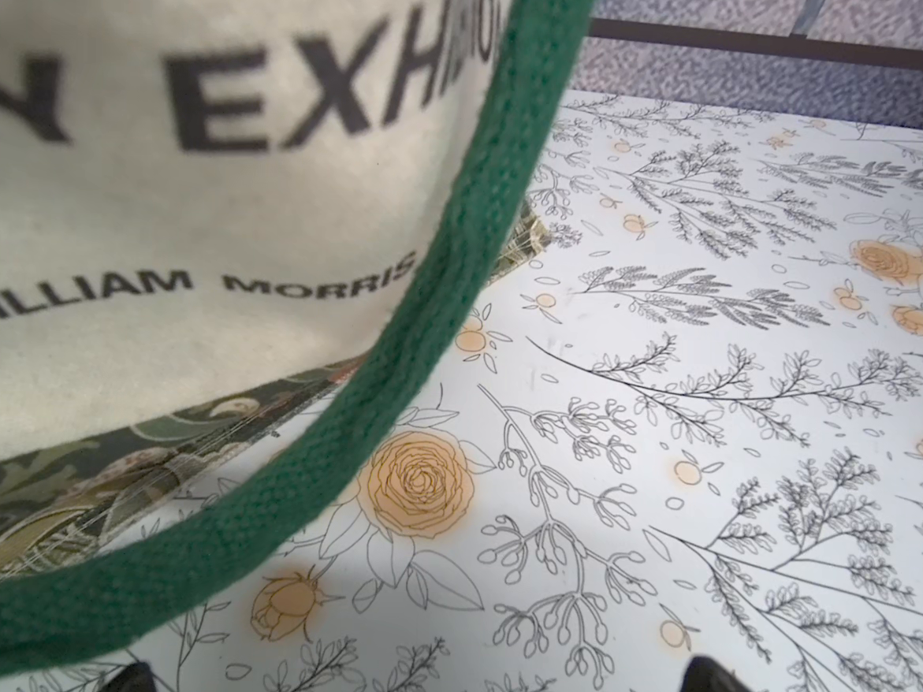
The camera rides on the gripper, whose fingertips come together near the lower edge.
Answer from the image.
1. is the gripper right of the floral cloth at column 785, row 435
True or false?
False.
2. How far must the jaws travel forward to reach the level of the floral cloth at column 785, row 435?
10.8 cm.
